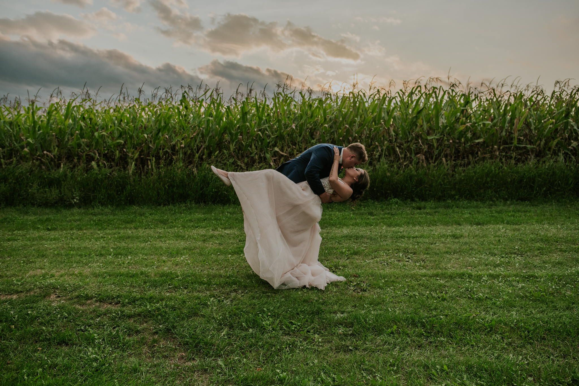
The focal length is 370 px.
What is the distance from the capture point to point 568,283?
13.8 feet

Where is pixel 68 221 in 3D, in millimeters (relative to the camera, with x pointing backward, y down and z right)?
(-7191, 560, -4329)

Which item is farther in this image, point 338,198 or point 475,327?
point 338,198

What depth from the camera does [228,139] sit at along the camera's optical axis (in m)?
9.18

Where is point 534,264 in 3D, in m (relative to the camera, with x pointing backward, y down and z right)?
(-4.89, 0.95, 3.26)

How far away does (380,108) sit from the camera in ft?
31.0

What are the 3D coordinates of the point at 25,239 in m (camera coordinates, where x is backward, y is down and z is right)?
(-6.04, 0.76, -4.36)

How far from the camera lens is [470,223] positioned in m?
7.11

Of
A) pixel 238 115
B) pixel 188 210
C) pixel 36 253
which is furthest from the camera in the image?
pixel 238 115

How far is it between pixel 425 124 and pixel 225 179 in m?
6.71

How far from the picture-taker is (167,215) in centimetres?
762

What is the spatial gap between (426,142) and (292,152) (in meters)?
3.42

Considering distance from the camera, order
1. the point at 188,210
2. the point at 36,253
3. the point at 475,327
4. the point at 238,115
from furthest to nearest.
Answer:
the point at 238,115, the point at 188,210, the point at 36,253, the point at 475,327

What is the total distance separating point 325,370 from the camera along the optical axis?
2.70 metres

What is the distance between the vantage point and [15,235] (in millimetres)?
6203

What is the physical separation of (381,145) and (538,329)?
661 centimetres

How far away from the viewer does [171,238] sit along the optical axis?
6.21 meters

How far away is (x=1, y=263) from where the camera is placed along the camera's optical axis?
4922 millimetres

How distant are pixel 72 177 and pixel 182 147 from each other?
2.54m

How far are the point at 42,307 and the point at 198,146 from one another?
20.0 ft

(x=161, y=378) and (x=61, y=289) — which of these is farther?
(x=61, y=289)

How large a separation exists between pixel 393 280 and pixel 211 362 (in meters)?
2.39

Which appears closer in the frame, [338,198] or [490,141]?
[338,198]
